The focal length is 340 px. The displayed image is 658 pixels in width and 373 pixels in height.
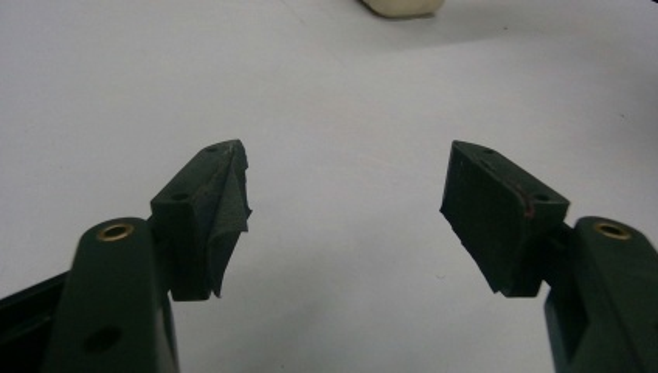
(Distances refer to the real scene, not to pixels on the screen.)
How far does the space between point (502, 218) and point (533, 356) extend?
9.1cm

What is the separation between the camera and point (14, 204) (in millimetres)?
144

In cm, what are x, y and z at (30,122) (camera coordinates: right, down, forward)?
(-15.5, -3.4, 17.4)

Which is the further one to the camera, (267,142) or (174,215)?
(267,142)

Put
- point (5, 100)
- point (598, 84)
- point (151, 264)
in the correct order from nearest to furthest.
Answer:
point (151, 264)
point (5, 100)
point (598, 84)

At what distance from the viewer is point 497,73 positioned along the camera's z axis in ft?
0.914

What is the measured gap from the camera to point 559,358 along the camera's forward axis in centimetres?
6.8

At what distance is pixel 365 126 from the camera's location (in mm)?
210

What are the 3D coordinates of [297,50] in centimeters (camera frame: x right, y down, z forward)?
(-2.4, -10.3, 25.5)

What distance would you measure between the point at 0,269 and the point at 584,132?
338 mm

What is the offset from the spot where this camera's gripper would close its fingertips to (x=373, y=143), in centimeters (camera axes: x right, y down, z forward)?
(2.1, -2.1, 9.4)

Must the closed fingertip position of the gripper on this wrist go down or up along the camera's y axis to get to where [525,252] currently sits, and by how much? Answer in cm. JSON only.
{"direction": "down", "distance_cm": 2.0}

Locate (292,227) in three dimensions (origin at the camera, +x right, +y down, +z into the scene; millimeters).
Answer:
(-17, 19, 157)

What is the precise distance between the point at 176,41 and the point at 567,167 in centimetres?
27.9

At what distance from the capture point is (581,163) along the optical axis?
0.219 meters

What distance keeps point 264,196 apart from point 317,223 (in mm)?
29

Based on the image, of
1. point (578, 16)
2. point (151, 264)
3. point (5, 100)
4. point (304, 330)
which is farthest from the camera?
point (578, 16)

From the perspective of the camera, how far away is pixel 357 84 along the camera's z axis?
238mm

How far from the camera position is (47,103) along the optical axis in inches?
7.24

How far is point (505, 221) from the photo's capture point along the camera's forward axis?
81 millimetres

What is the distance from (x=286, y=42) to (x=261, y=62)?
0.036 m

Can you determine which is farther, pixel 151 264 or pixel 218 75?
pixel 218 75

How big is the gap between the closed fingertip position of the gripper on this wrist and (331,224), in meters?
0.058

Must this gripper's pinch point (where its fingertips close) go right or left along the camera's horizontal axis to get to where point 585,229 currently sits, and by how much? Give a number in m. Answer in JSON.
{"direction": "right", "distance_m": 0.049}

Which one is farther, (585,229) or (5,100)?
(5,100)

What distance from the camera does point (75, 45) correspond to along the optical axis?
0.219m

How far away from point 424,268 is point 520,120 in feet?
0.502
